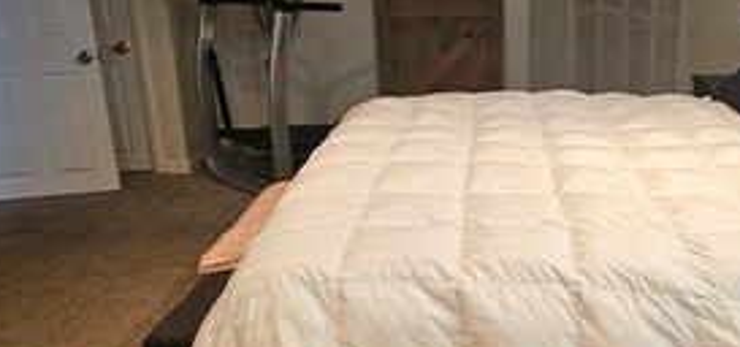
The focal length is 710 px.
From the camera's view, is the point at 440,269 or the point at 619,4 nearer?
the point at 440,269

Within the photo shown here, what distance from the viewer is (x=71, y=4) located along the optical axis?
4304 mm

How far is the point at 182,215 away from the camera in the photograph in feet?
13.5

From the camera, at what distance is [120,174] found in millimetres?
4859

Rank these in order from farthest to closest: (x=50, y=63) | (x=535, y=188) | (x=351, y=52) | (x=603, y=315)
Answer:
(x=351, y=52)
(x=50, y=63)
(x=535, y=188)
(x=603, y=315)

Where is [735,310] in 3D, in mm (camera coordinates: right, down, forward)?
(774, 293, 1399)

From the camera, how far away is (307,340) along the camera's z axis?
1572 millimetres

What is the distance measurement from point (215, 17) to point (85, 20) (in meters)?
0.83

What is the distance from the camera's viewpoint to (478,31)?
5323 mm

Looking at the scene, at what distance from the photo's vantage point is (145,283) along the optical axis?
11.0 feet

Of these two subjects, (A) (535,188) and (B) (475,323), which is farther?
(A) (535,188)

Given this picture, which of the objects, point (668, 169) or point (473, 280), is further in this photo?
point (668, 169)

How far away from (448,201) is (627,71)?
3.42 metres

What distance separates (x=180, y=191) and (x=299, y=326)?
3089 mm

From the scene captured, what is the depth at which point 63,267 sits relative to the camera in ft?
11.8

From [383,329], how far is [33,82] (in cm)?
351

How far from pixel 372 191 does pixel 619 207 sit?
67 centimetres

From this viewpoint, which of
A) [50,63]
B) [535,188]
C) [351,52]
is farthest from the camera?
[351,52]

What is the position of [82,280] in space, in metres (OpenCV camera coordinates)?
(-1.18, 0.45, 3.42)

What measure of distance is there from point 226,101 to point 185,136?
1.20 feet

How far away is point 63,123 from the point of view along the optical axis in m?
4.48

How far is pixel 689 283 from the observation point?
4.69ft

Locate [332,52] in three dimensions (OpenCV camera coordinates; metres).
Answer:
(-0.24, -0.90, 5.46)
